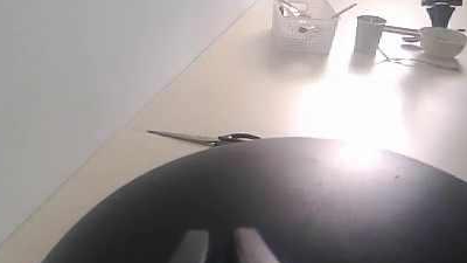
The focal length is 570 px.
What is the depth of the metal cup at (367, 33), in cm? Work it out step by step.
Physical size ≈ 8.7 cm
Endpoints: (362, 55), (372, 16)
Size in pixels = √((372 − 362)² + (55 − 16)²) = 40 px
Depth = focal length × physical size / size in pixels = 570 × 8.7 / 40 = 124.0 cm
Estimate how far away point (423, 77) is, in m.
1.146
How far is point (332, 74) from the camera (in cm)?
114.2
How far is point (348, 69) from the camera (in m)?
1.171
